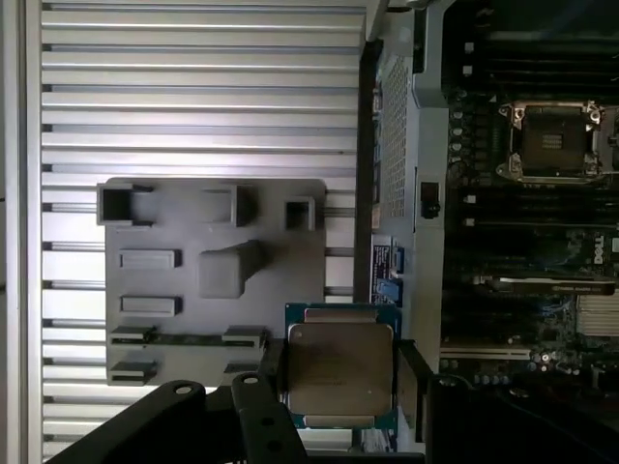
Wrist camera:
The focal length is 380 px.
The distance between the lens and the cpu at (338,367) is 6.1 inches.
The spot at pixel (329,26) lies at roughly 14.6 inches from the camera.
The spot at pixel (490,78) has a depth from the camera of 13.7 inches.
